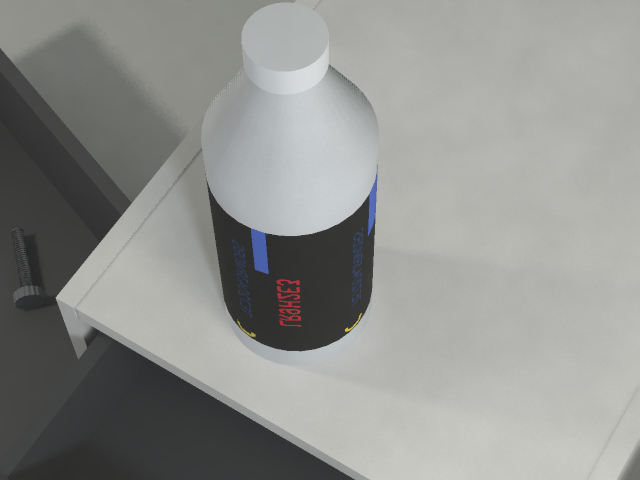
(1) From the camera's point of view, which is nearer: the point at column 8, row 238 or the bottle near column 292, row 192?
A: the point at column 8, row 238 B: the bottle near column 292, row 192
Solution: B: the bottle near column 292, row 192
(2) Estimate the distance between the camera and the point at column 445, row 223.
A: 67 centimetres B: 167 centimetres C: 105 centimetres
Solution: A: 67 centimetres
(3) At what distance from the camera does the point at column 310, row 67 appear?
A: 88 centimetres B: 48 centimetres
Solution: B: 48 centimetres
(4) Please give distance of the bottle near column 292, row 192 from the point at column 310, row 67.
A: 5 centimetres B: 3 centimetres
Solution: A: 5 centimetres
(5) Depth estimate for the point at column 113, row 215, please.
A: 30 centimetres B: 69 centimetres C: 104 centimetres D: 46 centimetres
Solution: C: 104 centimetres
